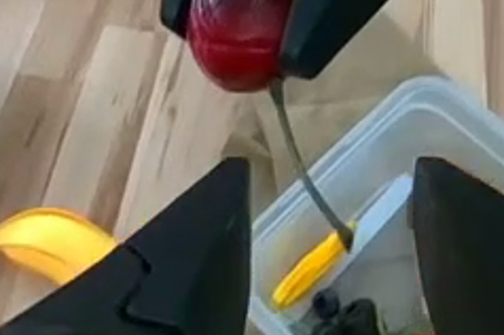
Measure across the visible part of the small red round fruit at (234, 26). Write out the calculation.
True size ≈ 1.8 cm
Opposite edges: (185, 17), (283, 35)
Size in the image = √((283 - 185)² + (35 - 17)²) = 100 px
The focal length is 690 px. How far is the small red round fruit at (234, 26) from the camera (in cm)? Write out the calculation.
Distance from the camera = focal length · true size / size in the image = 690 · 1.8 / 100 = 12.4 cm
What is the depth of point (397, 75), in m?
0.467
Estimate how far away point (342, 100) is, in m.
0.453
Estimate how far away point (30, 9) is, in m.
0.472
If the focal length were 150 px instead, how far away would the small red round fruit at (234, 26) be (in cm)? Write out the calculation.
Distance from the camera = focal length · true size / size in the image = 150 · 1.8 / 100 = 2.7 cm
